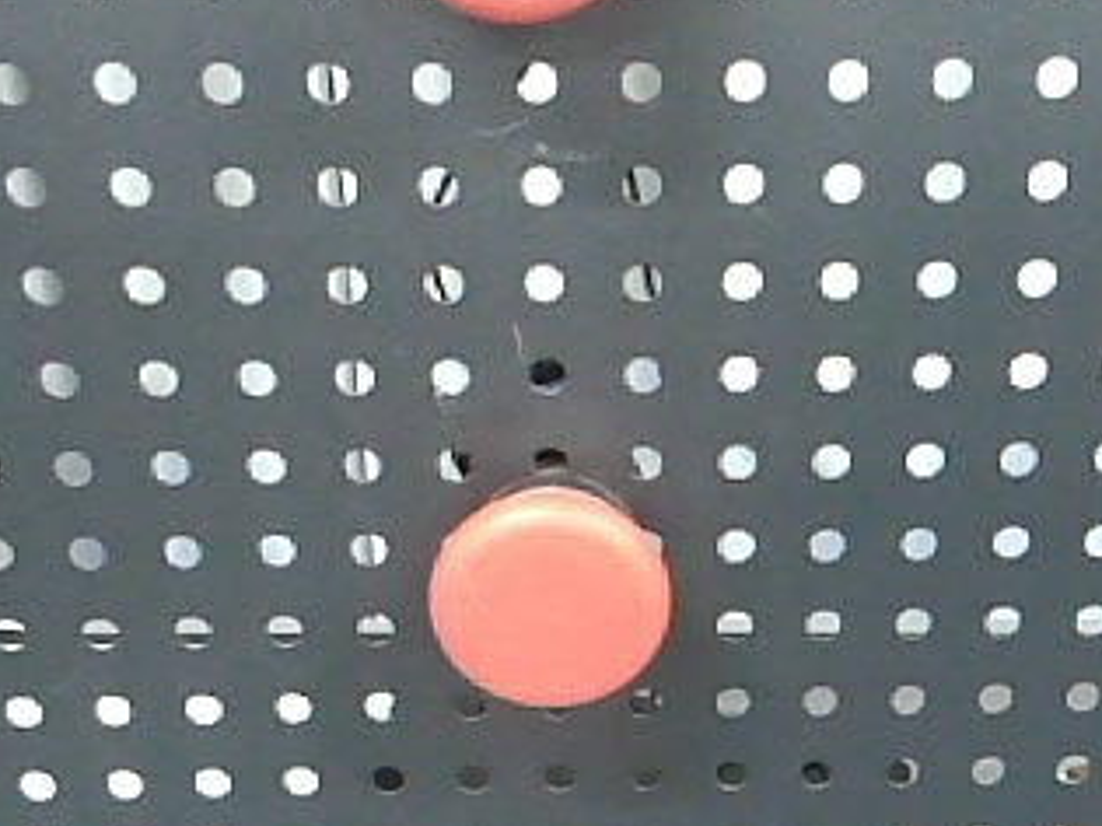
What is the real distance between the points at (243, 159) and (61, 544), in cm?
7.6
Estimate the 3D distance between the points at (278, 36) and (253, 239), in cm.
3.2
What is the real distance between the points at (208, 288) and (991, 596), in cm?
14.1
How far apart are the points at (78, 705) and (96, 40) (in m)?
0.116
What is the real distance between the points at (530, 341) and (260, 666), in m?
0.077
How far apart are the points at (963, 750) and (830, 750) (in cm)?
2.4
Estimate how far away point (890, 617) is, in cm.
30.1
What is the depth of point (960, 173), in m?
0.269
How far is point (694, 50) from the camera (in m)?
0.260
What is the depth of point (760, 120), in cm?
26.4
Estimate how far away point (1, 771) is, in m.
0.314
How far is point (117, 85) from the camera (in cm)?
26.0
